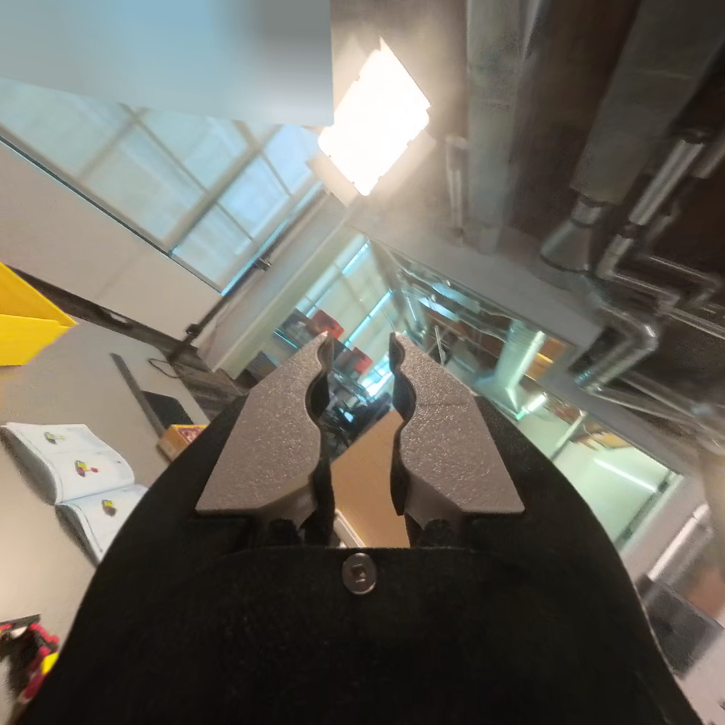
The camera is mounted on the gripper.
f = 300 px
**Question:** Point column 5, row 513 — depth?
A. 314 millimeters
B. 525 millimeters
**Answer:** A

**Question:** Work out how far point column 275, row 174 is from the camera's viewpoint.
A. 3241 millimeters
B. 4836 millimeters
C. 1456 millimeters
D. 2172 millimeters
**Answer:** A

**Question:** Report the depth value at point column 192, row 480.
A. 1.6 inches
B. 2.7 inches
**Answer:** B

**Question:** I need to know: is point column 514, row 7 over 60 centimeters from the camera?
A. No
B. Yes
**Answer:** B

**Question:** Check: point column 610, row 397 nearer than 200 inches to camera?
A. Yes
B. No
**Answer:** A

